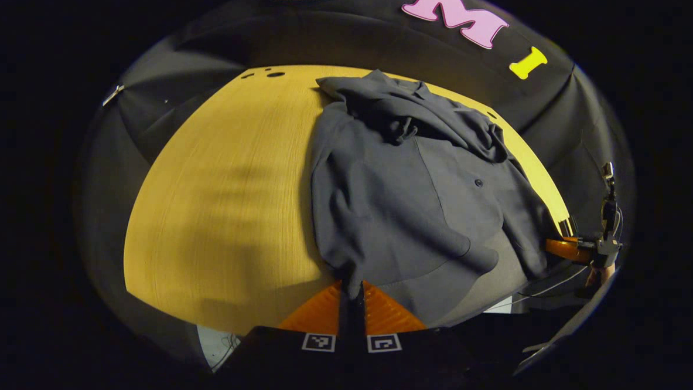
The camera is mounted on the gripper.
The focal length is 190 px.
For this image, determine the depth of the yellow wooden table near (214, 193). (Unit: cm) About 17.0 centimeters.
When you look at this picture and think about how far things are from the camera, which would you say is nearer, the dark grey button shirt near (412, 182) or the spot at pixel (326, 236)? The spot at pixel (326, 236) is nearer the lens.
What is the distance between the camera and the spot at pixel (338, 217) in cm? About 16.5 centimeters from the camera.
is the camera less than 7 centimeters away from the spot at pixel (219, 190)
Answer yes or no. no
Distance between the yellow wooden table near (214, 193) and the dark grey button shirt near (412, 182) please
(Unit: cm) They're about 22.5 centimeters apart.
